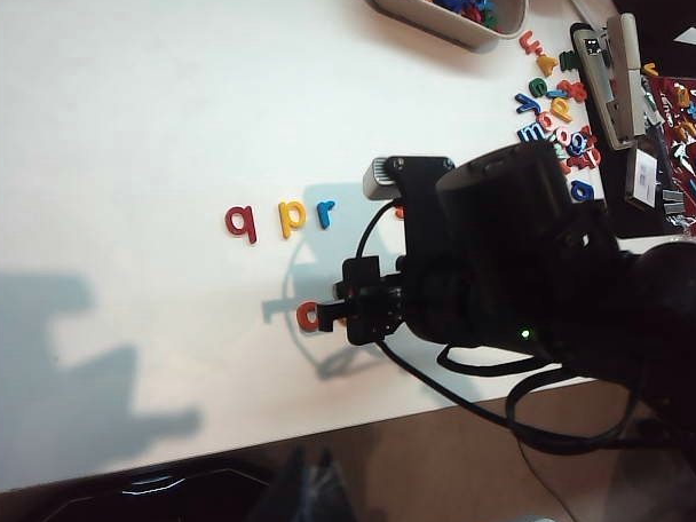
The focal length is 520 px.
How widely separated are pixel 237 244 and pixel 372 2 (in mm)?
299

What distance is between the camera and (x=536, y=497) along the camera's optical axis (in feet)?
4.65

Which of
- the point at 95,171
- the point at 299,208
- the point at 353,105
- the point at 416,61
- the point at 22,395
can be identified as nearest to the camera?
the point at 22,395

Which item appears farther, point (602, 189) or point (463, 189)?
point (602, 189)

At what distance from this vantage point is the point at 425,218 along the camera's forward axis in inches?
13.30

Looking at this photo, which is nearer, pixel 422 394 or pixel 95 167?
pixel 95 167

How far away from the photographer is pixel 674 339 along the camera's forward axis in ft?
0.64

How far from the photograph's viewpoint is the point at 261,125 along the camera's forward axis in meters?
0.47

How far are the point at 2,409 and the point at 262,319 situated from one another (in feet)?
0.61

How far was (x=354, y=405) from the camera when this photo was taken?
0.46m

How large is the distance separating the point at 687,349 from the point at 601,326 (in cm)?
3.3

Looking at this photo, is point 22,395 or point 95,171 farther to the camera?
point 95,171

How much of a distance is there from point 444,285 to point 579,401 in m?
1.43

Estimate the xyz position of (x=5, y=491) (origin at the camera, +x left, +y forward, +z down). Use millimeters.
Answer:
(226, 347, 152)

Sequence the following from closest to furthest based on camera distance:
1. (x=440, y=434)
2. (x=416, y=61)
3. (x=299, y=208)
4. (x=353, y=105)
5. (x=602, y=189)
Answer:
(x=299, y=208)
(x=353, y=105)
(x=416, y=61)
(x=602, y=189)
(x=440, y=434)

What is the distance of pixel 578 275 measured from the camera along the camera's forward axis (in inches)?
9.34

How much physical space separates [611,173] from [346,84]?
0.36 m

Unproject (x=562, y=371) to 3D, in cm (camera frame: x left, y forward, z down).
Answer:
(-10.3, 24.7, 5.3)

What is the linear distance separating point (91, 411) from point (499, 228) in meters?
0.31

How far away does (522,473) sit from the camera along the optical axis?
1411 millimetres

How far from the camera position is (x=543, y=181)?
0.759 ft

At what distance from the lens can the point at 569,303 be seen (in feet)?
0.78

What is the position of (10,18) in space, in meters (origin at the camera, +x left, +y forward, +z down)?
(0.256, 0.400, -0.184)
